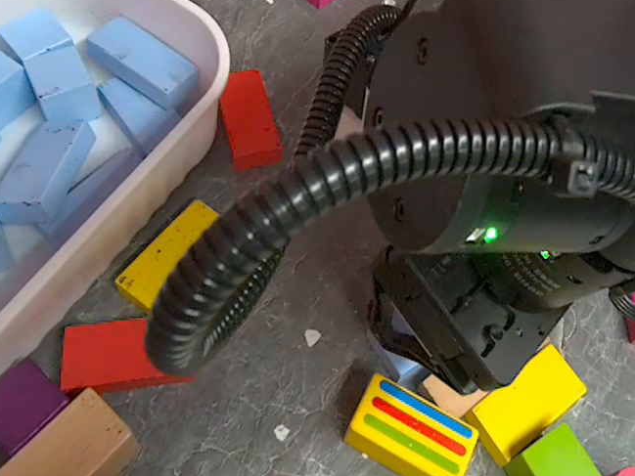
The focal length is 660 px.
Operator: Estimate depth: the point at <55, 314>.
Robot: 13.4 inches.
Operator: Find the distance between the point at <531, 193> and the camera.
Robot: 5.8 inches.
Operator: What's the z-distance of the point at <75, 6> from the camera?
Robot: 16.6 inches.
